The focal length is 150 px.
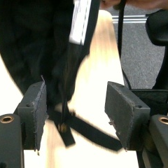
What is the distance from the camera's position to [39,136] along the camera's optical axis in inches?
3.04

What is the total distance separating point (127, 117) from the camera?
79mm

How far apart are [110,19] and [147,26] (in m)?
0.083

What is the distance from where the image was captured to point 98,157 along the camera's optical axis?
0.757 ft

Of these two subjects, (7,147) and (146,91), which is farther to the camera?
(146,91)

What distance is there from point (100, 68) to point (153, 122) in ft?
0.791

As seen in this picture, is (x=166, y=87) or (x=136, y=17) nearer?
(x=166, y=87)

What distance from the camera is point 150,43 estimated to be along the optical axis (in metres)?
1.186

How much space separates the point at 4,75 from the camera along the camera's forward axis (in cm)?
28.4

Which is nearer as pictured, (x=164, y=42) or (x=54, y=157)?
(x=54, y=157)

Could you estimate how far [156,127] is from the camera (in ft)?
0.214

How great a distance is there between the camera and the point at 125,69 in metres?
1.067

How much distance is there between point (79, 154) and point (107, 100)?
161mm

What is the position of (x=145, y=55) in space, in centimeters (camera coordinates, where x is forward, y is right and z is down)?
(113.1, 42.7, -19.9)

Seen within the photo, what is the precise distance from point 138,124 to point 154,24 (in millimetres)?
324

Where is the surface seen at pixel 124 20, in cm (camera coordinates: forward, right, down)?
(128.5, 32.6, -51.6)

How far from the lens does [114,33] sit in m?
0.349

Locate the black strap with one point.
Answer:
(82,129)

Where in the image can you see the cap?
(30,45)
